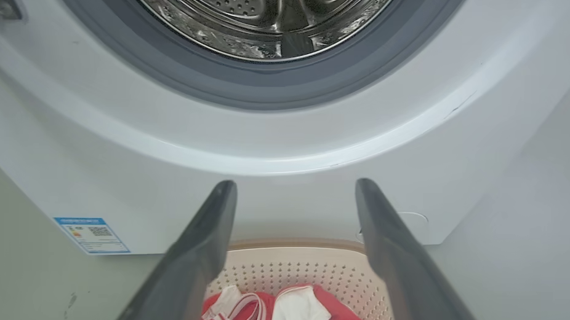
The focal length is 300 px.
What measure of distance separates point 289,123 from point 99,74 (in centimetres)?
18.7

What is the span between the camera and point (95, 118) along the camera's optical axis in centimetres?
31.7

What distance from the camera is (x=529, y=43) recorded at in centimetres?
25.0

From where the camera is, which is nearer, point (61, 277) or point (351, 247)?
point (351, 247)

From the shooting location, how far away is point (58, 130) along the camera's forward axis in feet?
1.027

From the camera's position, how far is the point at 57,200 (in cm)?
39.7

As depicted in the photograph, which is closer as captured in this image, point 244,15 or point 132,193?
point 132,193

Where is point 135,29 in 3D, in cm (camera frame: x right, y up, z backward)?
(-13.1, 11.4, -27.3)

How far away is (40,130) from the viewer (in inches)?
12.31

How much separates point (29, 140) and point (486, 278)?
689 millimetres

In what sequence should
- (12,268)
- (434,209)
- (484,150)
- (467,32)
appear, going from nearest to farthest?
1. (467,32)
2. (484,150)
3. (434,209)
4. (12,268)

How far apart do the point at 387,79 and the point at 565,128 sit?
865 millimetres

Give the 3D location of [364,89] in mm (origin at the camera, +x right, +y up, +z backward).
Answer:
(80, 72, -306)

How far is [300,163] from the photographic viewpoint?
1.209 feet

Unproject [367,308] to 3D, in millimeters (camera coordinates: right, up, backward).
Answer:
(116, -211, -417)

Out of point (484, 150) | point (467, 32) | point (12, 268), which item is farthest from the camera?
point (12, 268)

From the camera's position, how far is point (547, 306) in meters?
0.470

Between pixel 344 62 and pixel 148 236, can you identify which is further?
pixel 148 236

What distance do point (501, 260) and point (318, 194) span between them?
410 millimetres

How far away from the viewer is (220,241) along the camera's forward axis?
90 mm

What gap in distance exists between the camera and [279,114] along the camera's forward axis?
0.327 m

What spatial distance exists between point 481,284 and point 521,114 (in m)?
0.345

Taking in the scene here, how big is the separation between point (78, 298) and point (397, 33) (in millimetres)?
594
